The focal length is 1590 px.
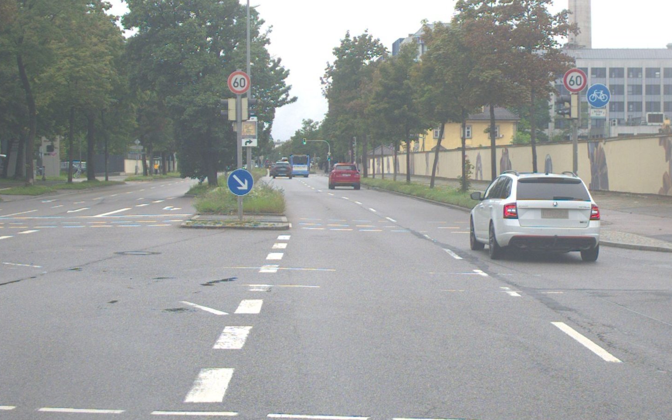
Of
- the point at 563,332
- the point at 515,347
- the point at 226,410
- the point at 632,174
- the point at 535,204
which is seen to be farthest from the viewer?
the point at 632,174

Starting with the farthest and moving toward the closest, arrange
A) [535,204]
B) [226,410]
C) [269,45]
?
[269,45]
[535,204]
[226,410]

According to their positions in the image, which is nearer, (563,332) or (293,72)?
(563,332)

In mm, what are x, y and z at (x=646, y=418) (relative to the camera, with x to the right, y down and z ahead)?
(1887, 1257, 9631)

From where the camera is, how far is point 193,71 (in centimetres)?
7136

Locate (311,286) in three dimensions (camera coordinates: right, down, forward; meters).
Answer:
(-0.30, 0.93, 19.57)

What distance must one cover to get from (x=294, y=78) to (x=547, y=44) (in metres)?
31.2

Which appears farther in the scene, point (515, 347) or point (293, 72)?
point (293, 72)

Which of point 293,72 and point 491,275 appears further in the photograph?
point 293,72

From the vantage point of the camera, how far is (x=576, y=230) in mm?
24356

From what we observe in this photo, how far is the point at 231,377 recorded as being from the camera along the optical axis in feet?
36.9

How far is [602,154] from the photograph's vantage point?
219 ft

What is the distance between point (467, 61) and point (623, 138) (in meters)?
11.3

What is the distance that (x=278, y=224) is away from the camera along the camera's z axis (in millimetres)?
35772

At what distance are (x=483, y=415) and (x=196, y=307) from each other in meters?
7.21

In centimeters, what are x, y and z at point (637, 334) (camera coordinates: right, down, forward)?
(282, 116, 1485)

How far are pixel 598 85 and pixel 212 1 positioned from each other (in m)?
35.4

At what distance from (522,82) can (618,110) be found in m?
12.3

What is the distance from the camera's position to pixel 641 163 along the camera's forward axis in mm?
59418

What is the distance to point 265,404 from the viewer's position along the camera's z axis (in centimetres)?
1022

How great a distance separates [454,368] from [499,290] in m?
7.43

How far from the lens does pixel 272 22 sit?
74.5 m

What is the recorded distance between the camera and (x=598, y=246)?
80.1 ft
